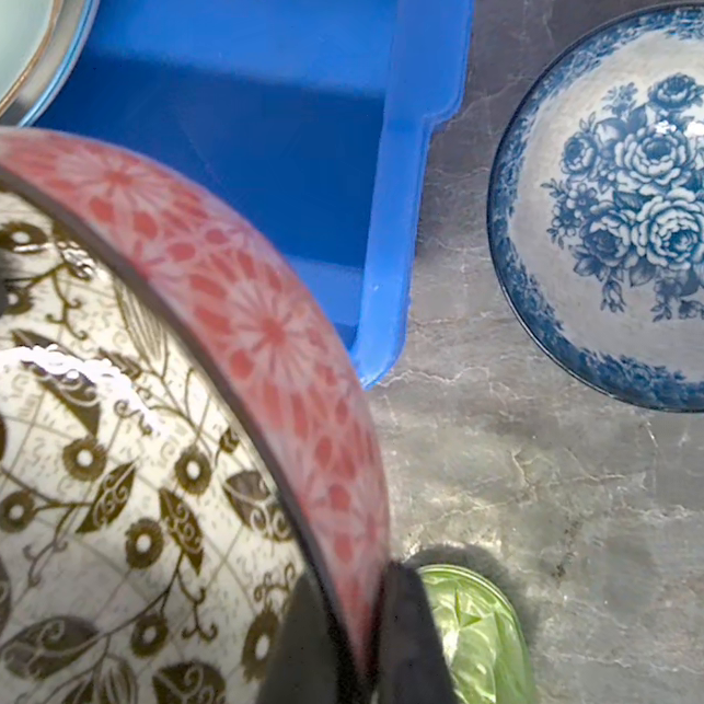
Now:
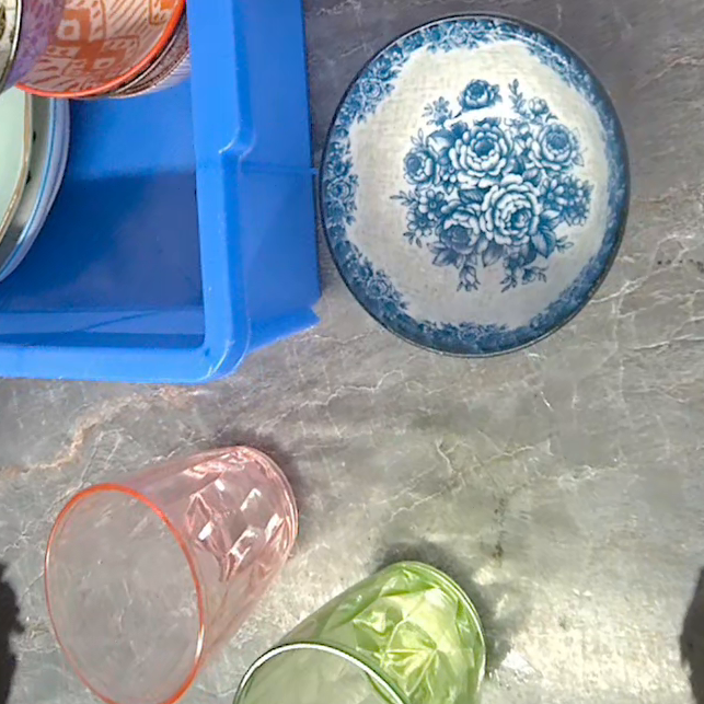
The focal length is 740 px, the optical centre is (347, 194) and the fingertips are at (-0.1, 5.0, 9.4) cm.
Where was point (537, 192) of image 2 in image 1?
out of view
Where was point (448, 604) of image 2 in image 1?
[497, 615]
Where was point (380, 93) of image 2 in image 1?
[584, 69]
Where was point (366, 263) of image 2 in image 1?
[521, 266]
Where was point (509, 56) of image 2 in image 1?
out of view
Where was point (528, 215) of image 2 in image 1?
[692, 238]
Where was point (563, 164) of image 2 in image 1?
out of view
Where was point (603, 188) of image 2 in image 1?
out of view
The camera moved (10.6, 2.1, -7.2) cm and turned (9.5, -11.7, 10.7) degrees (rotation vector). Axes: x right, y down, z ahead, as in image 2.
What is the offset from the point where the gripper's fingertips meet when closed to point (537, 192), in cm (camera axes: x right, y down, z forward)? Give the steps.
Match in image 1: out of view, so can't triangulate
Depth by eye: about 30.2 cm
Right of the camera = (x - centre x) * depth / focal length = (537 - 347) * 30.2 / 740 = 7.8 cm
Down from the camera = (y - centre y) * depth / focal length = (192 - 194) * 30.2 / 740 = -0.1 cm
Offset = (right, down, depth) - fingertips = (7.8, -0.1, 30.2) - (-0.1, 5.0, 9.4) = (7.9, -5.1, 20.8) cm
Would closing now pinch that exact spot? no
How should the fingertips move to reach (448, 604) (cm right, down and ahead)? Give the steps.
Match in image 1: (497, 615)
Lens distortion: small
With the camera's turn undone = (497, 615) rotated by (-9.5, 11.7, -10.7) degrees = (801, 782)
Disparity in x = 801 - 448 = 353 px
Pixels from centre = 801 - 347 = 454 px
Depth = (focal length * move right - pixels from centre * move ahead) / disparity = (740 * 10.6 - 454 * (-7.2)) / 353 = (7844 - (-3268.8)) / 353 = 11112.8 / 353 = 31.5 cm
Right of the camera: about 4.3 cm
Down from the camera: about 16.4 cm
Offset = (right, down, depth) - fingertips = (4.3, 16.4, 31.5) - (-0.1, 5.0, 9.4) = (4.4, 11.4, 22.1) cm
Would closing now pinch that exact spot? no
